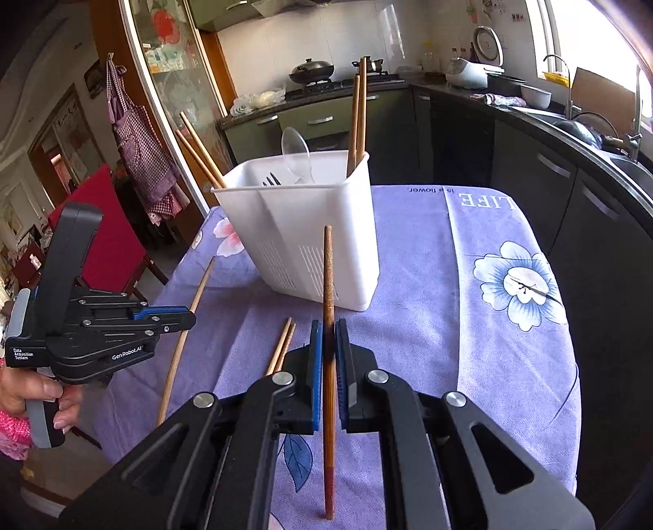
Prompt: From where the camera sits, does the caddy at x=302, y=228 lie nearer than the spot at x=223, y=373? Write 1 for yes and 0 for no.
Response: 1

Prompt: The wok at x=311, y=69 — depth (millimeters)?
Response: 1268 mm, roughly.

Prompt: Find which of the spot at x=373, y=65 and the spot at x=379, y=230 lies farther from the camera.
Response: That's the spot at x=373, y=65.

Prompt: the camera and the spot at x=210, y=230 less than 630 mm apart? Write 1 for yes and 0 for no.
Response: 1

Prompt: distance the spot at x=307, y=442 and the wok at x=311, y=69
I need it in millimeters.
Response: Around 1822 mm.

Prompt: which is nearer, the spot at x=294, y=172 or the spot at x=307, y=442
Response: It looks like the spot at x=307, y=442 is nearer.

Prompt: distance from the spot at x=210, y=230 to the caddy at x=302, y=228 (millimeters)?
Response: Around 359 mm, point to point.

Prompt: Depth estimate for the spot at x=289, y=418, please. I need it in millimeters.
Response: 63 mm or so.

